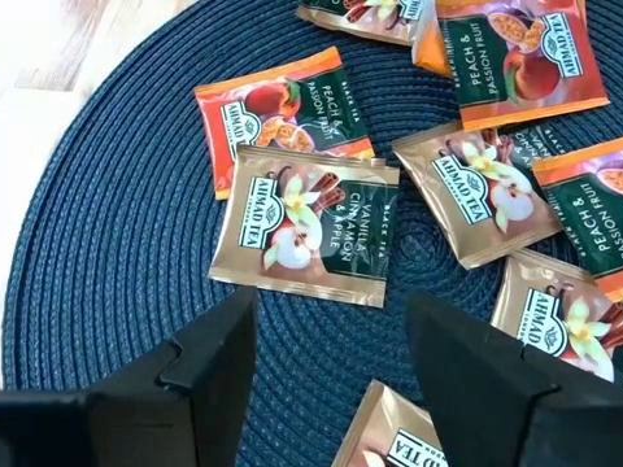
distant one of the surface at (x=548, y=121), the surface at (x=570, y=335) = The surface at (x=548, y=121).
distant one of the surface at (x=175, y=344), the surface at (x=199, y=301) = The surface at (x=199, y=301).
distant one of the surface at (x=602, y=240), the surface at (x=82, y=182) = The surface at (x=82, y=182).
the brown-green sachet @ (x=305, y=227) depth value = 7 inches.
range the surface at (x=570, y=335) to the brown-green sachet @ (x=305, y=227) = 4 inches.
